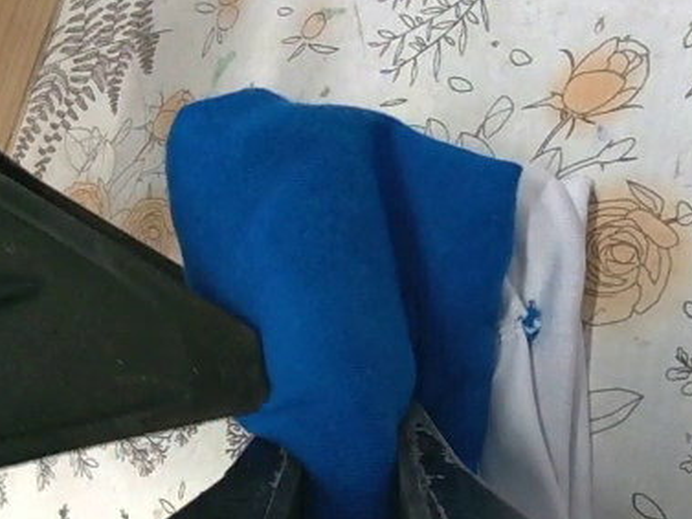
camera-to-surface at (314, 279) distance:
0.118 meters
point-to-point distance the surface at (195, 74)–the surface at (171, 15):
0.031 meters
the surface at (21, 285) depth from viewpoint:
0.109 meters
the surface at (645, 11) distance from lens:
0.167 meters
estimated depth of the surface at (195, 74):
0.256 meters
the surface at (421, 475)-to-surface at (630, 431) depth gap:
0.041 meters
